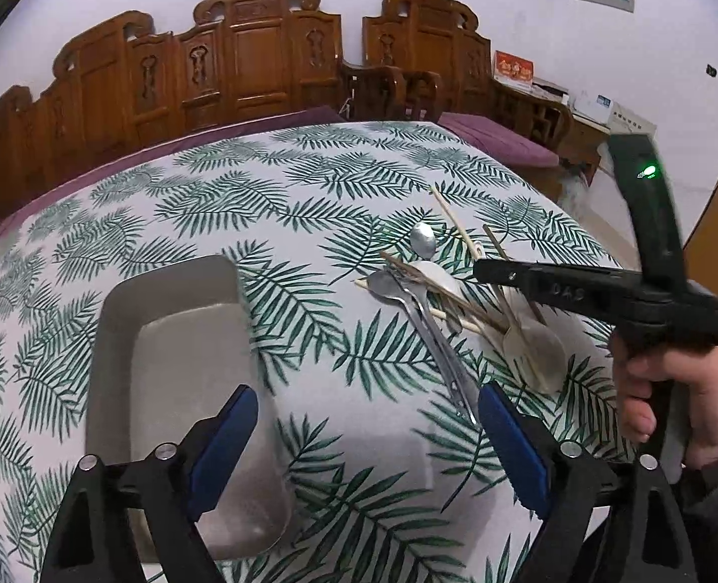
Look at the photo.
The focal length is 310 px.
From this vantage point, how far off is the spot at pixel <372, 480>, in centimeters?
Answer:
Approximately 16.7 centimeters.
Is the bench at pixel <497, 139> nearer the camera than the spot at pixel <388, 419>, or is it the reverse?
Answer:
The spot at pixel <388, 419>.
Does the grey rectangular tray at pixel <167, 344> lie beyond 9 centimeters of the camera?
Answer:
Yes.
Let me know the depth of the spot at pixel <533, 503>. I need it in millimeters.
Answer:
Approximately 59 millimeters.
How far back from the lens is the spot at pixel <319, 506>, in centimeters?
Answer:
Approximately 15.3 centimeters.
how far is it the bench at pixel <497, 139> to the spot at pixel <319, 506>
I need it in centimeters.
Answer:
Approximately 116.8 centimeters.
